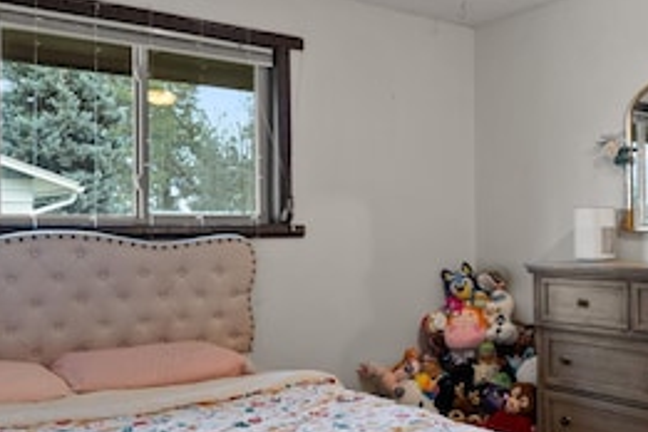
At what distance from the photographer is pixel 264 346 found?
380cm

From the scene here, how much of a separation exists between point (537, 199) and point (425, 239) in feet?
2.31

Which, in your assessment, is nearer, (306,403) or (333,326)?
(306,403)

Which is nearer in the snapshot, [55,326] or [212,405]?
[212,405]

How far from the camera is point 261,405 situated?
2661 mm

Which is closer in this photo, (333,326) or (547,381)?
(547,381)

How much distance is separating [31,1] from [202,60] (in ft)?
2.51

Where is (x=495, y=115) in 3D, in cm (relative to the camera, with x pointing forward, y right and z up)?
(433, 105, 61)

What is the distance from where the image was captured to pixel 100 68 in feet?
11.8

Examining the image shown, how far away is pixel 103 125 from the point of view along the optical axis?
3.58m

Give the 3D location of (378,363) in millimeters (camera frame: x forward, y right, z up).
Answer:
(4087, 324, -826)

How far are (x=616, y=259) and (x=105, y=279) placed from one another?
2.38 m

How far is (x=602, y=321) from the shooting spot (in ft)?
10.0

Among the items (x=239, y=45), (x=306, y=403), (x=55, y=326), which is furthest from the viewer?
(x=239, y=45)

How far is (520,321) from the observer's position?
4.14 meters

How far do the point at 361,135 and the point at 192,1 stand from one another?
108cm

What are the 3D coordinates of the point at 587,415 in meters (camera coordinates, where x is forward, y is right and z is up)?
(3.12, 1.19, -0.91)

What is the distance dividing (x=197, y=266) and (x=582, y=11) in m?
2.37

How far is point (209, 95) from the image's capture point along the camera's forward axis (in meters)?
3.84

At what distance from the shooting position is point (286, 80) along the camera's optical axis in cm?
391

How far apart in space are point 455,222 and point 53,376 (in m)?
2.38

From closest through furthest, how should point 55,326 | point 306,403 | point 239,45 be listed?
point 306,403
point 55,326
point 239,45

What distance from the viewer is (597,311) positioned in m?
3.08
